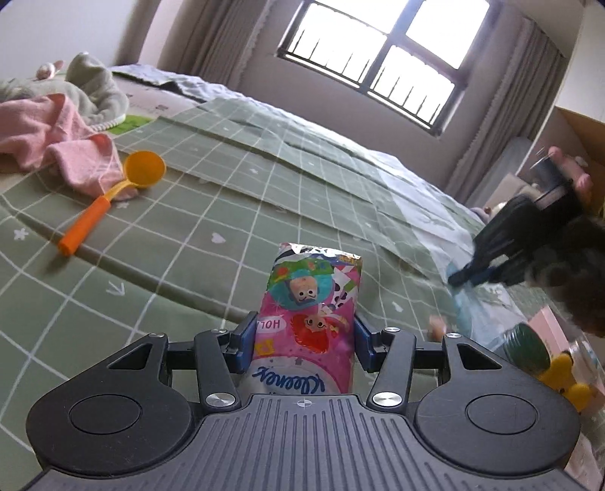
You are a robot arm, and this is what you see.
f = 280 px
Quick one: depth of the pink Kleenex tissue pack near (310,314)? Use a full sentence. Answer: From where the picture was taken, the pink Kleenex tissue pack near (310,314) is about 110 mm away.
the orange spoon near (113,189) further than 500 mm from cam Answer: no
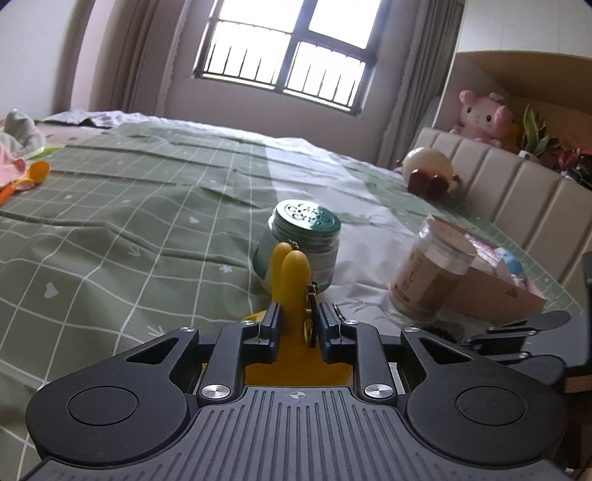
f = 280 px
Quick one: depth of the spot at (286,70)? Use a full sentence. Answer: From where the picture was taken, the spot at (286,70) is about 1900 mm away.
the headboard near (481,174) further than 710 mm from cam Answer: yes
